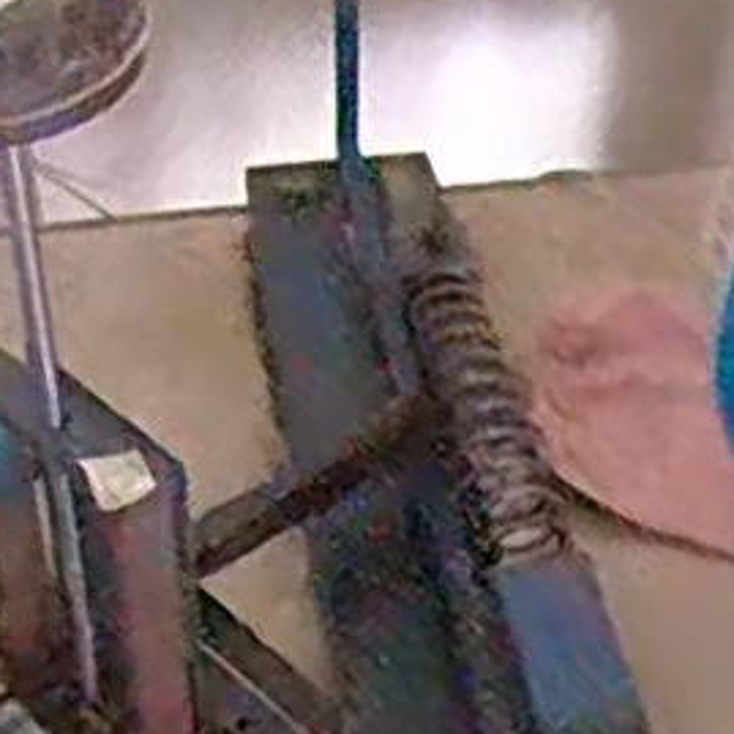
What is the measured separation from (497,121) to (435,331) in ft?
2.262

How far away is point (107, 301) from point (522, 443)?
13.26 inches

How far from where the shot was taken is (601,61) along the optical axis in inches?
48.91

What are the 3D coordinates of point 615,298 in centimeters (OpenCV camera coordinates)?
(12.3, -3.4, 81.6)

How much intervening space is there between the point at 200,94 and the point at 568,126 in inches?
11.75

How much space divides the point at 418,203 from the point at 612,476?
16.9 centimetres

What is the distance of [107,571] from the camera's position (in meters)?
0.433

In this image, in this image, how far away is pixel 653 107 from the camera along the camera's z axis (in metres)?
1.284

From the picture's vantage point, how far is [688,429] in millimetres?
753

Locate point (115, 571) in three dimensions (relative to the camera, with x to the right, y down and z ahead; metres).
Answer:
(-0.066, 0.054, 0.432)

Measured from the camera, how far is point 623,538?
2.281ft

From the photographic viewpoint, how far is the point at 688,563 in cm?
70.0

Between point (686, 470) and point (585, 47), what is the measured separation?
1.855 ft

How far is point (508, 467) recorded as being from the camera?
0.534 meters

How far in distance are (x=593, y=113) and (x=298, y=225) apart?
0.483 meters

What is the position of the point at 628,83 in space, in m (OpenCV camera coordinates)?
(0.202, -0.219, 1.263)

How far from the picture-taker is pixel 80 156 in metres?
1.151

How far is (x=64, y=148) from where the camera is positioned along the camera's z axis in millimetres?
1129
